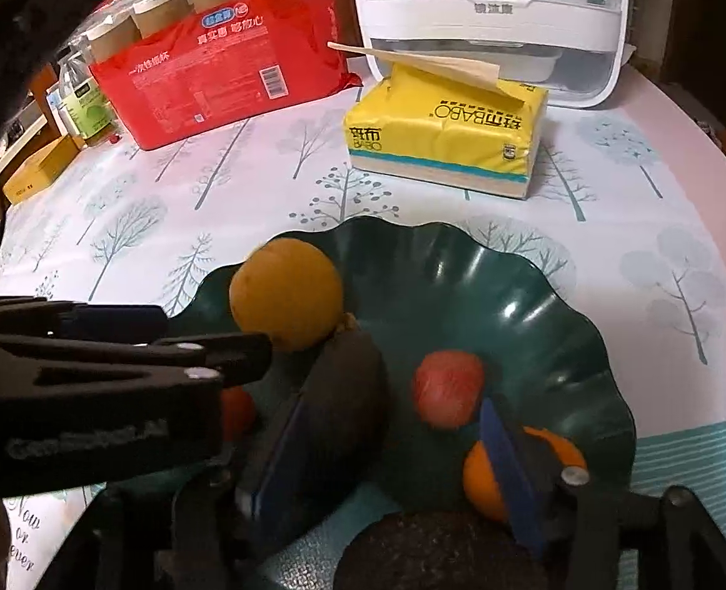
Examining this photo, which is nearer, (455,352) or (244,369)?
(244,369)

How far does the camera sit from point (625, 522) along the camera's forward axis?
5.7cm

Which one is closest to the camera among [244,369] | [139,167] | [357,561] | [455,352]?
[357,561]

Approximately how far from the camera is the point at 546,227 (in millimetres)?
217

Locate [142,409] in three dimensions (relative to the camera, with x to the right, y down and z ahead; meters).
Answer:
(-0.044, 0.022, 0.064)

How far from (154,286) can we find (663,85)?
3.059 m

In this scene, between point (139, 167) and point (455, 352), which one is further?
point (139, 167)

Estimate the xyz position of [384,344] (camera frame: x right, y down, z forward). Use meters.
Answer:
(0.011, 0.024, 0.185)

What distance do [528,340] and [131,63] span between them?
17.44 inches

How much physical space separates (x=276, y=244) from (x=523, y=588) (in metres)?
0.164

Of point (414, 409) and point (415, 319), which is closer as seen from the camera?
point (414, 409)

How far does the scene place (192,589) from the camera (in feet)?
0.145

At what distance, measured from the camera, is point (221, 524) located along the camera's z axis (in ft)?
0.204

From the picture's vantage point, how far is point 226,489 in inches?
2.80

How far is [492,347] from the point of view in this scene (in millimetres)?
169

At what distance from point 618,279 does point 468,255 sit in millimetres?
95

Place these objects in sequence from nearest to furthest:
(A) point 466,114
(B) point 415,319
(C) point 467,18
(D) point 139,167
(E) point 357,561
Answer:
(E) point 357,561 < (B) point 415,319 < (A) point 466,114 < (C) point 467,18 < (D) point 139,167

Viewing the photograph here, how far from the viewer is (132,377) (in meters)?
0.073

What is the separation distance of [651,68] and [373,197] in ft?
10.305

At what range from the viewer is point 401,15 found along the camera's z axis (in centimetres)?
26.0

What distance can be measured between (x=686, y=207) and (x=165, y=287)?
393 mm

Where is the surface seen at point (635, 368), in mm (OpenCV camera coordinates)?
(136, 37, 154)

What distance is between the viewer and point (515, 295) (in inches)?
6.68
